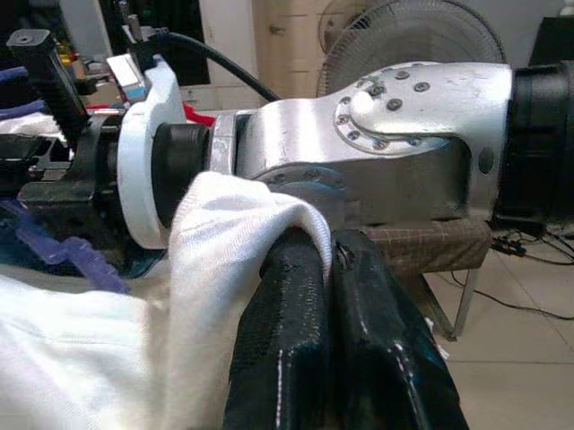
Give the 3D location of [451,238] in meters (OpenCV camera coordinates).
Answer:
(0.411, 0.055, 0.910)

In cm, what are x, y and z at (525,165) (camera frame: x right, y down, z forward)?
(8.7, -1.9, 13.2)

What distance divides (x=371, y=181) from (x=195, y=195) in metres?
0.07

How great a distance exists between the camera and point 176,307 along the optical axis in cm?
8.2

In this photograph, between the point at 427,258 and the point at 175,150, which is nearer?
the point at 175,150

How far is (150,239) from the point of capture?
137 millimetres

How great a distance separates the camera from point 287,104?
155 mm

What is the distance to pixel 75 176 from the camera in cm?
13.5

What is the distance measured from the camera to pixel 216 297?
0.08 m

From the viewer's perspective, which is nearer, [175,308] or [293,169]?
[175,308]

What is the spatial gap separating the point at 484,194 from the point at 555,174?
24 millimetres

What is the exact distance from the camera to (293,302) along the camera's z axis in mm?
64

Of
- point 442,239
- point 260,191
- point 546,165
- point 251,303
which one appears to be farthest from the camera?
point 442,239

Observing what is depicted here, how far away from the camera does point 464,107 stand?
0.433 ft

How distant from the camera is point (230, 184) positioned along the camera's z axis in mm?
95

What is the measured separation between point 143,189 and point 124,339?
0.05 meters

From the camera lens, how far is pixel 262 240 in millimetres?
79

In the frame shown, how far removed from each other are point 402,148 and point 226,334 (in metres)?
0.09

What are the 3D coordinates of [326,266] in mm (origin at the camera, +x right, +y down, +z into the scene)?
(8, 11, 78)

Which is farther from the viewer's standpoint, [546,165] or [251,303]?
[546,165]

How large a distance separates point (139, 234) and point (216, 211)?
0.06 metres

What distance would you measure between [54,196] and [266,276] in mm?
102

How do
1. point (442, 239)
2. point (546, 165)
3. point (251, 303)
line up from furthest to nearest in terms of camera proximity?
point (442, 239)
point (546, 165)
point (251, 303)
